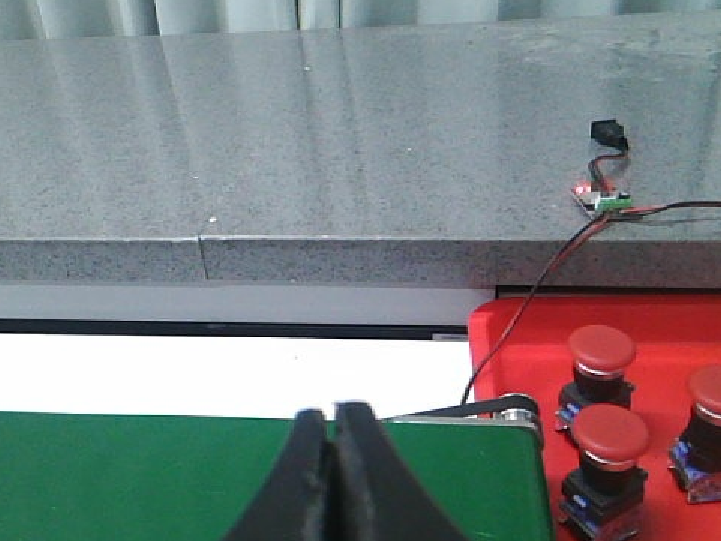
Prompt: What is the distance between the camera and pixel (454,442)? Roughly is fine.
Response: ~15 inches

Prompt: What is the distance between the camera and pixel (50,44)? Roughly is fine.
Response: ~42 inches

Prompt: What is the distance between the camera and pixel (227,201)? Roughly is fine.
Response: ~23 inches

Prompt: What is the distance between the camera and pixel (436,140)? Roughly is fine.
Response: ~27 inches

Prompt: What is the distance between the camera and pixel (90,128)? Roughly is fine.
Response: ~30 inches

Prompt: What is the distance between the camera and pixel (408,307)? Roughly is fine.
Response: ~23 inches

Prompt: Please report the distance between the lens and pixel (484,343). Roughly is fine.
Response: ~21 inches

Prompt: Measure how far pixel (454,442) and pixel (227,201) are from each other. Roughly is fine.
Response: ~12 inches

